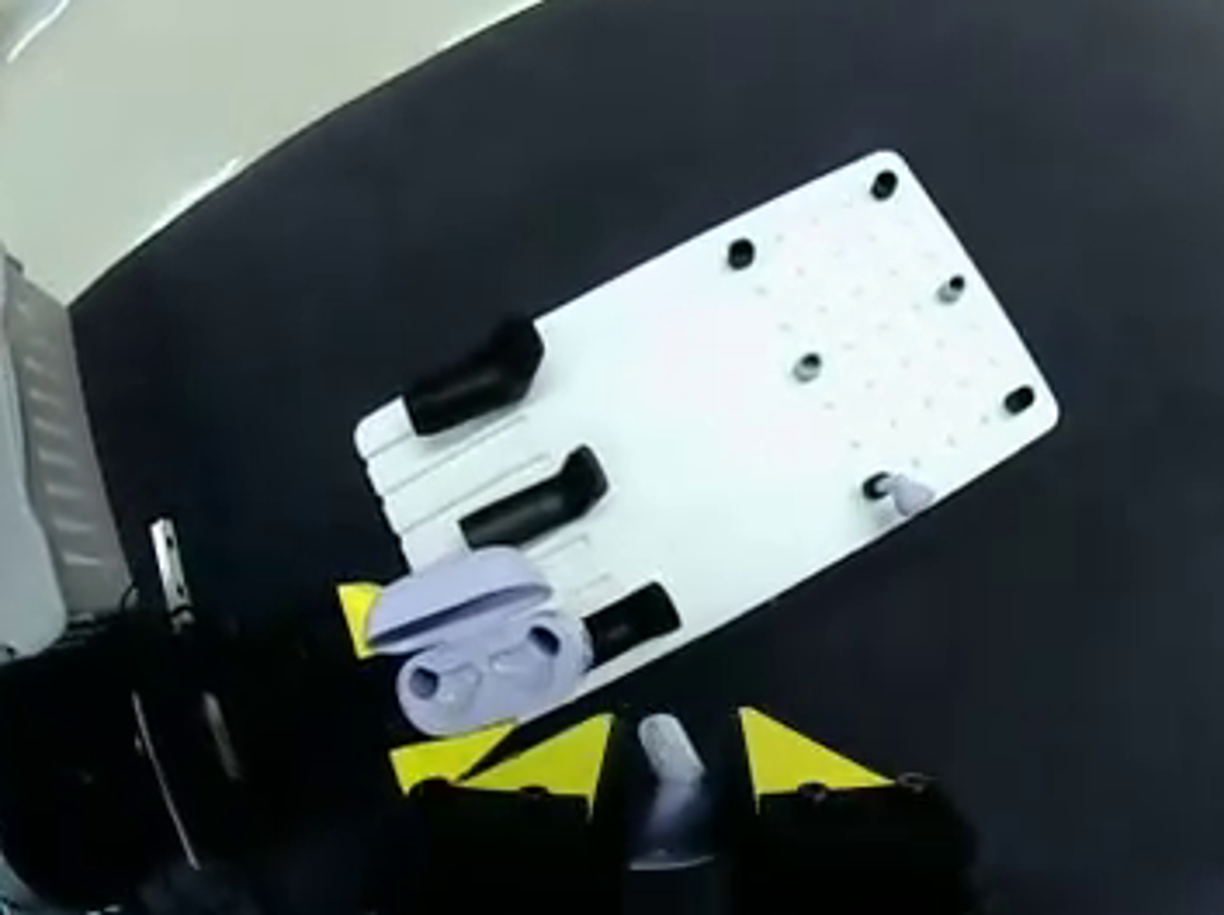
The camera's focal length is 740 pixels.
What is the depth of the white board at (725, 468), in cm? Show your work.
True size ~ 15.8 cm
Opposite edges: (619, 278), (792, 587)
Apparent size = sqrt((792 - 619)**2 + (587 - 278)**2) = 354 px
Distance = focal length * true size / apparent size = 740 * 15.8 / 354 = 33.0 cm
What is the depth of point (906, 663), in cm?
30.4
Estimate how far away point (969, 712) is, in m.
0.30
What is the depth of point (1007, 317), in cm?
32.7
